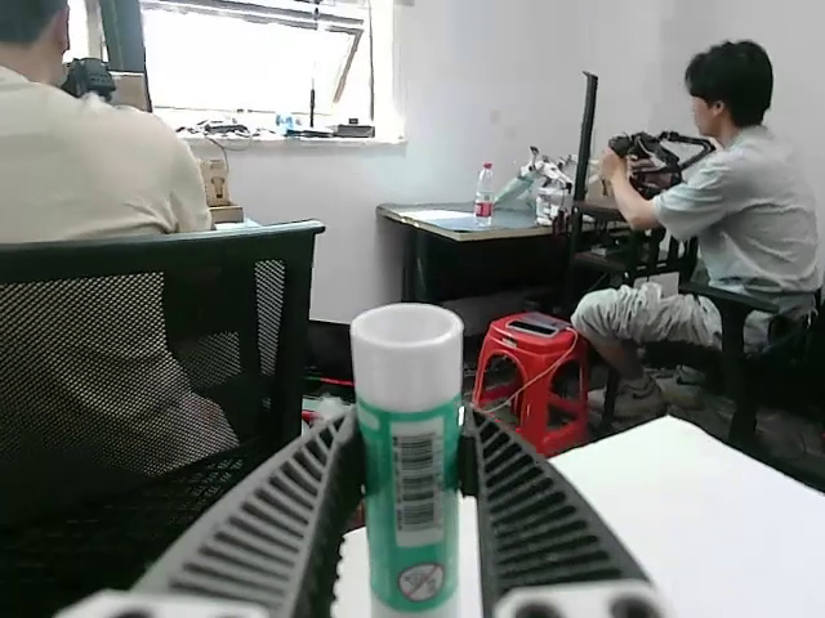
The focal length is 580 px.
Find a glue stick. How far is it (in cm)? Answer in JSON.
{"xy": [406, 451], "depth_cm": 11.3}
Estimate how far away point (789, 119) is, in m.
2.33
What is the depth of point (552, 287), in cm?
262.8
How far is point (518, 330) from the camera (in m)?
2.09
